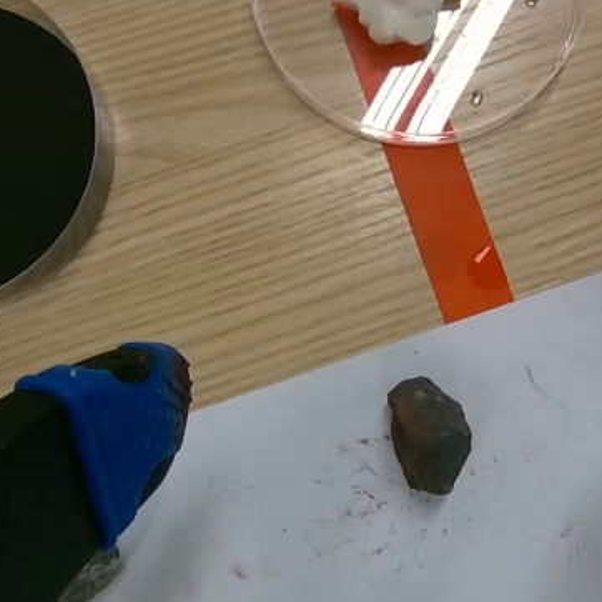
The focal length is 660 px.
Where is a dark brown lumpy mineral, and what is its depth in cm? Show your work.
Pixel: (428, 421)
Edges: (416, 377), (445, 492)
Apparent size = sqrt((445 - 416)^2 + (492 - 377)^2) = 119 px
Actual size: about 2.9 cm
Depth = focal length * actual size / apparent size = 660 * 2.9 / 119 = 16.1 cm
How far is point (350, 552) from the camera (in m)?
0.172
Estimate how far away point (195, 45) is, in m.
0.179
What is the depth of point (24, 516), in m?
0.077
